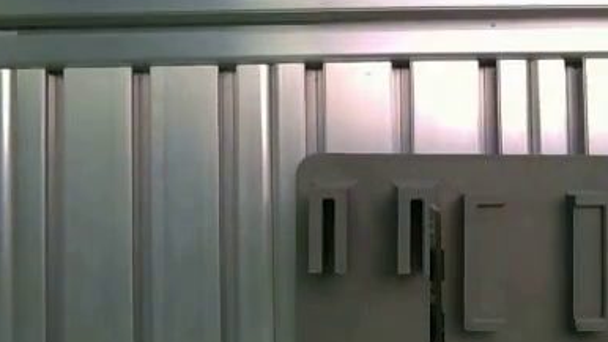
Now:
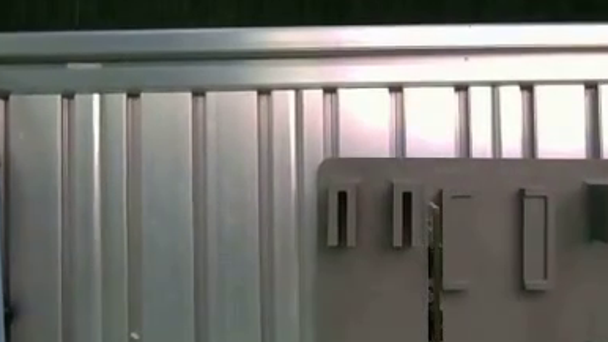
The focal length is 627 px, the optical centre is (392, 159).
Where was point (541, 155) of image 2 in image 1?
[593, 151]
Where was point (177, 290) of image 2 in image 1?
[111, 330]
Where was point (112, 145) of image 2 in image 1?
[27, 137]
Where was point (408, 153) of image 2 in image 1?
[418, 149]
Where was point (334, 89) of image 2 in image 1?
[320, 63]
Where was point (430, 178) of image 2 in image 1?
[447, 182]
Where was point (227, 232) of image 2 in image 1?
[178, 252]
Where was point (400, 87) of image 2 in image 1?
[408, 61]
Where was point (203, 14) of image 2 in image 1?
hidden
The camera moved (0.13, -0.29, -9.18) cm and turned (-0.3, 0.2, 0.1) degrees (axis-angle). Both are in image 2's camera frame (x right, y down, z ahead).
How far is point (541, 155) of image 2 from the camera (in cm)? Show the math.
Same point in image 1: (593, 151)
Lens distortion: small
Corrected for the turn = (593, 151) rotated by (0.3, -0.2, -0.1) degrees = (591, 147)
Disparity in x = 591 − 541 = 50 px
Pixels from centre = 591 − 392 = 199 px
Depth = (focal length × move right − pixels from centre × move ahead) ÷ disparity = (627 × 0.13 − 199 × (-9.18)) ÷ 50 = (81.51 − (-1826.82)) ÷ 50 = 1908.33 ÷ 50 = 38.2 cm
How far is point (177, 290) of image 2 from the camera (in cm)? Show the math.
Same point in image 1: (111, 330)
Lens distortion: small
Corrected for the turn = (111, 330) rotated by (0.3, -0.2, -0.1) degrees = (109, 327)
Disparity in x = 109 − 177 = -68 px
Pixels from centre = 109 − 392 = -283 px
Depth = (focal length × move right − pixels from centre × move ahead) ÷ disparity = (627 × 0.13 − (-283) × (-9.18)) ÷ (-68) = (81.51 − 2597.94) ÷ (-68) = -2516.43 ÷ (-68) = 37.0 cm
